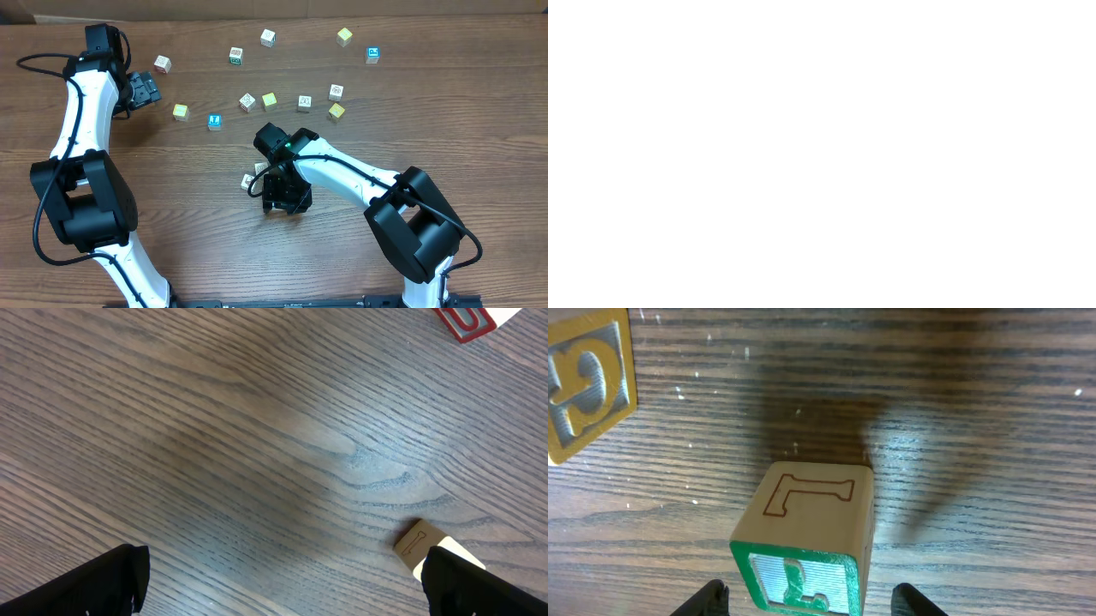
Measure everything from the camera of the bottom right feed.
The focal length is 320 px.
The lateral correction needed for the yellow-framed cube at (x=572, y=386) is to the left.
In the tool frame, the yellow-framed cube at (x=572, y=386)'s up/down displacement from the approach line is 6.2 centimeters up.
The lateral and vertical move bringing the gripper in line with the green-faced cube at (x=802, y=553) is 0.3 centimeters to the left and 2.7 centimeters up.
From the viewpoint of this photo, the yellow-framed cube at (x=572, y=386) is 6.6 centimeters away.
